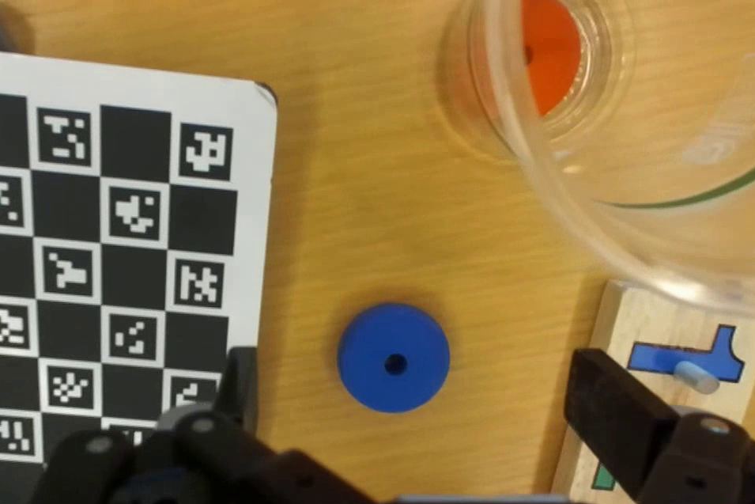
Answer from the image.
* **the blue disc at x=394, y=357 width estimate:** 37 mm.
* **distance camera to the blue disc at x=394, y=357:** 199 mm.
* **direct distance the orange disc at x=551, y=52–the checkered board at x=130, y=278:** 142 mm.
